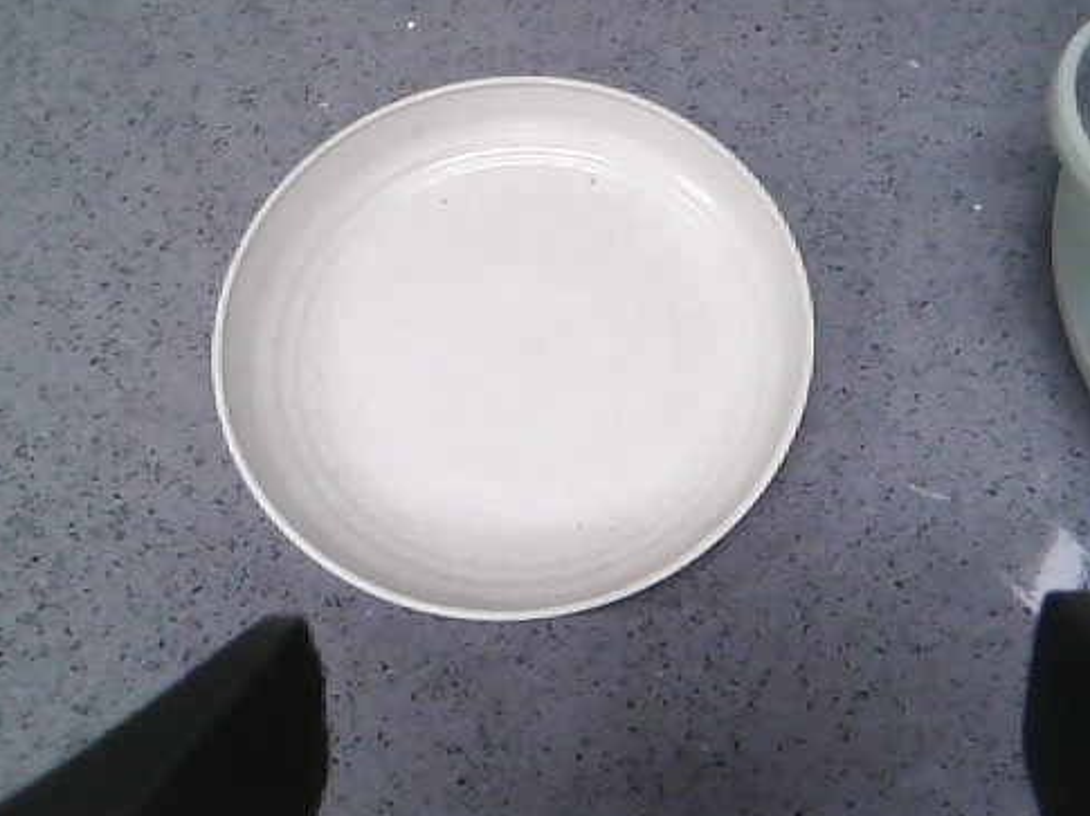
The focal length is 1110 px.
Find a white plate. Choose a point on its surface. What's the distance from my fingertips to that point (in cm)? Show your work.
Where the fingertips would meet: pixel (676, 676), depth ≈ 12.0 cm
White plate: pixel (515, 322), depth ≈ 38.7 cm
Ahead = object depth - fingertip depth = 38.7 - 12.0 = 26.7 cm
Right of the fingertips ≈ -5.5 cm
Down from the fingertips ≈ -5.6 cm
Distance = √(ahead² + right² + down²) = √(26.7² + (-5.5)² + (-5.6)²) = 27.8 cm
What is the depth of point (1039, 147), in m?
0.431
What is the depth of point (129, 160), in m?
0.416
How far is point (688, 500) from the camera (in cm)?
35.8
